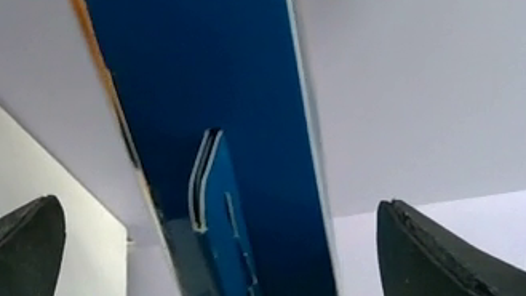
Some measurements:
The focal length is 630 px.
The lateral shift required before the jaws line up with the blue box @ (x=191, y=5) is 0.3 cm left.
